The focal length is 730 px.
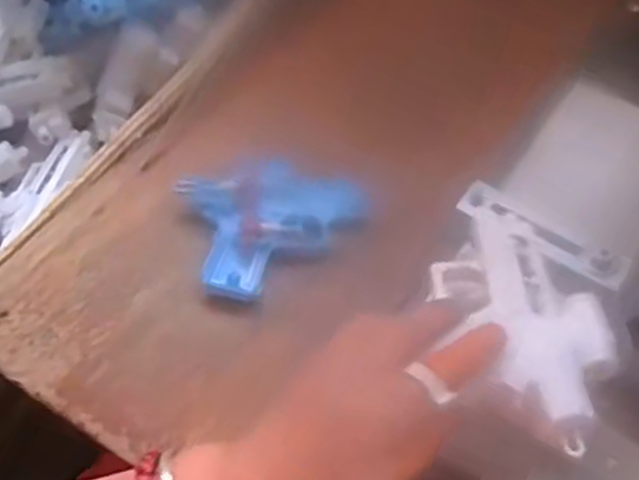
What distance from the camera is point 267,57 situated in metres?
0.719

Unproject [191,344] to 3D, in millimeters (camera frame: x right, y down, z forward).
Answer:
(-94, 80, 537)

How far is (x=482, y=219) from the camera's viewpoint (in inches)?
17.09

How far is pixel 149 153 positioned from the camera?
62.7 cm

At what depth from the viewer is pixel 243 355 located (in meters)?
0.535

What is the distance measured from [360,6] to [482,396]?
521 millimetres

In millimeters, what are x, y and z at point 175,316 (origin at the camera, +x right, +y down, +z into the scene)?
(-108, 60, 548)

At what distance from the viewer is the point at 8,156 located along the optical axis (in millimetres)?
721

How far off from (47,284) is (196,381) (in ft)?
0.453

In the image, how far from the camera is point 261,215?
0.588 meters

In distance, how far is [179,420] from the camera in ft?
1.661

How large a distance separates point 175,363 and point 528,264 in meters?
0.265

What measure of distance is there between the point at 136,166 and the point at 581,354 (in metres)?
0.400

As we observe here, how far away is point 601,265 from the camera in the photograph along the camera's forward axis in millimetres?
458

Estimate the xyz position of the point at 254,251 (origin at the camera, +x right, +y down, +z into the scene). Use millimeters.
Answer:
(-50, 12, 570)

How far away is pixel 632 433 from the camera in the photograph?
1.361 ft
